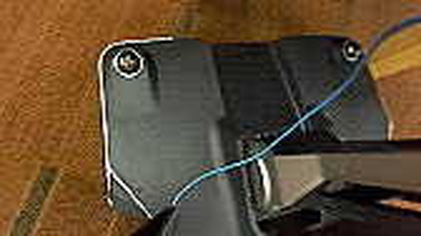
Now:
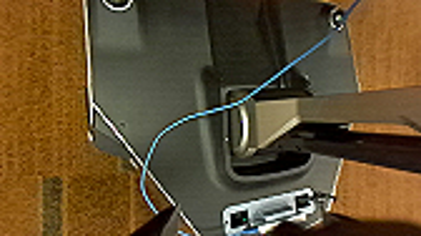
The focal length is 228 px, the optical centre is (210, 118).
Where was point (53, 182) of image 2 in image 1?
[49, 171]
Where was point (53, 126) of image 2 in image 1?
[74, 120]
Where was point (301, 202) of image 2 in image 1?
out of view
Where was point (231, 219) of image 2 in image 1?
out of view
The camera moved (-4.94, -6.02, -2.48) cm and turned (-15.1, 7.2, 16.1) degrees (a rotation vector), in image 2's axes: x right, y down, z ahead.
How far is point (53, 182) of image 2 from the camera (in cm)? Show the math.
Match in image 1: (49, 171)
Lens distortion: small
Without the rotation = (49, 171) rotated by (15.1, -7.2, -16.1) degrees = (27, 161)
Disparity in x = 27 - 53 = -26 px
Pixels from centre = 27 - 210 = -183 px
Depth = (focal length · move right - pixels from centre · move ahead) / disparity = (228 · (-4.94) - (-183) · (-2.48)) / (-26) = (-1126.32 - 453.84) / (-26) = -1580.16 / (-26) = 60.8 cm
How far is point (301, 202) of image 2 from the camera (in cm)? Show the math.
Match in image 1: out of view, so can't triangulate
Estimated depth ≈ 49.2 cm
